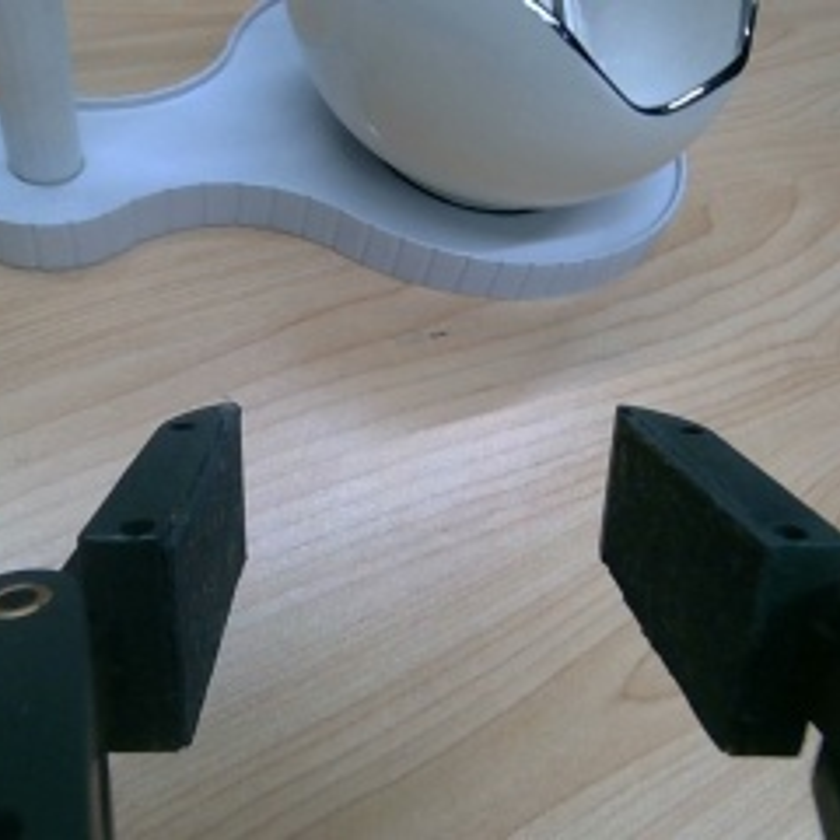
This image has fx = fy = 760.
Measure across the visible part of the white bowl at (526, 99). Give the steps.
Real size ≈ 10.1 cm
Edges: (330, 105), (719, 105)
Size in pixels = 719 - 330 = 389 px
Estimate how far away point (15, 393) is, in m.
0.18
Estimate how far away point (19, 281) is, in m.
0.20
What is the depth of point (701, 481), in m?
0.08
